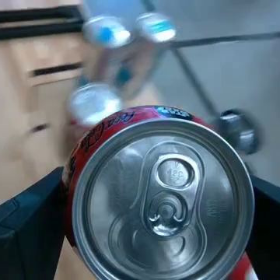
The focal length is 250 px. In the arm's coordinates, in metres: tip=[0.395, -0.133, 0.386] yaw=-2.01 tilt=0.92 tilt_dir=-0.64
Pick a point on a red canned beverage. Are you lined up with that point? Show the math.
Red canned beverage: pixel (163, 197)
Where the gripper would land if it went straight down: (155, 180)
Error right in the image ~ -0.010 m, after correcting for the viewing angle (in raw pixels, the point is right of the landing spot)
Error up in the image ~ -0.018 m
Image right, in the arm's axes = (cos(yaw), sin(yaw)) = (cos(-2.01), sin(-2.01)) = (-0.425, -0.905)
Image up, in the arm's axes = (-sin(yaw), cos(yaw)) = (0.905, -0.425)
Move = error right * image right + error up * image up = -0.010 * (-0.425, -0.905) + (-0.018) * (0.905, -0.425) = (-0.012, 0.017) m
Goal = tip + move = (0.395, -0.133) + (-0.012, 0.017) = (0.383, -0.116) m
Length of the move = sqrt((-0.012)**2 + 0.017**2) = 0.021 m
Lined up (within 0.02 m)? 0.021 >= 0.02, so no
